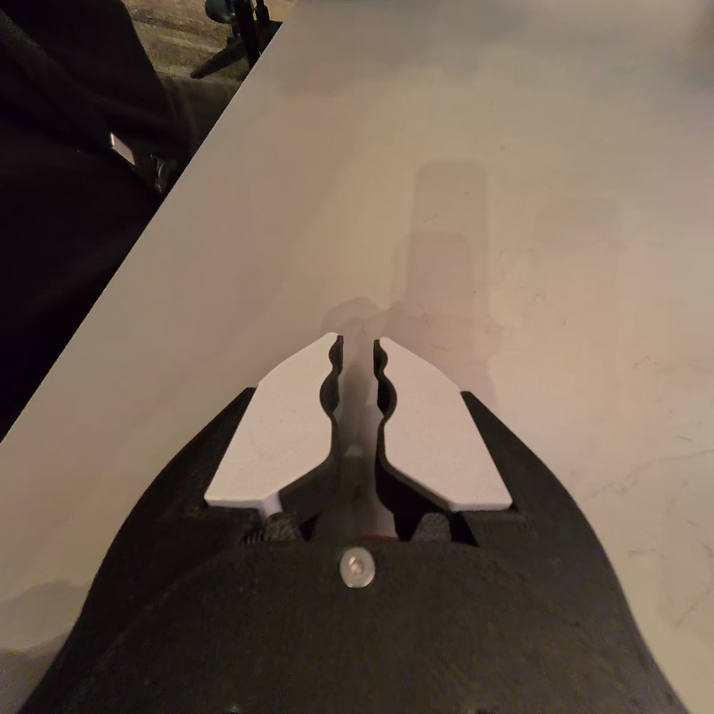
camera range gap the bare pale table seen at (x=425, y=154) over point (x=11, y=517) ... 82 mm.
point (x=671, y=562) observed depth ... 134 mm.
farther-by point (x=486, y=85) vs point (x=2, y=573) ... 116 mm.
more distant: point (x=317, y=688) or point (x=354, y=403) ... Point (x=354, y=403).
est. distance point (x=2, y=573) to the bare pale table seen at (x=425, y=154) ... 316 mm.
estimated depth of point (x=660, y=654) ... 123 mm.
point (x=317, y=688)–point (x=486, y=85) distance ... 346 mm.
